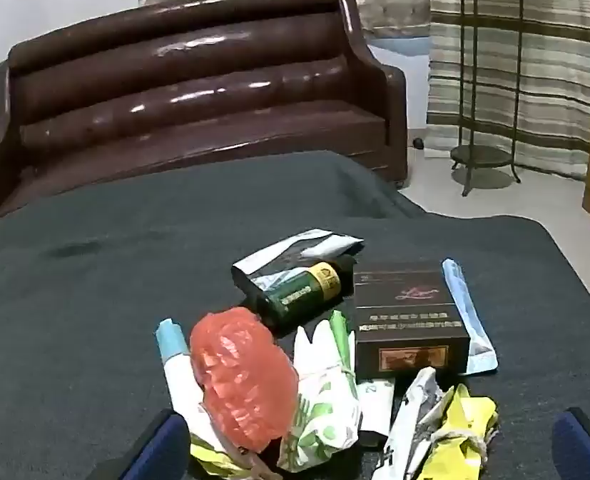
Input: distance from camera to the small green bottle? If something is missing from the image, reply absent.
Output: 23.7 cm.
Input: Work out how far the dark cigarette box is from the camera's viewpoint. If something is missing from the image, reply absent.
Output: 19.0 cm.
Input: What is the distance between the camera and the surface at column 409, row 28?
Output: 203.6 cm.
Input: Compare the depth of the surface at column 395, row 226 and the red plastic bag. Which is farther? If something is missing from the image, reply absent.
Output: The surface at column 395, row 226.
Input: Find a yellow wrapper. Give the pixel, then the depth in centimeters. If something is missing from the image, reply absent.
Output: column 454, row 452, 14.0 cm
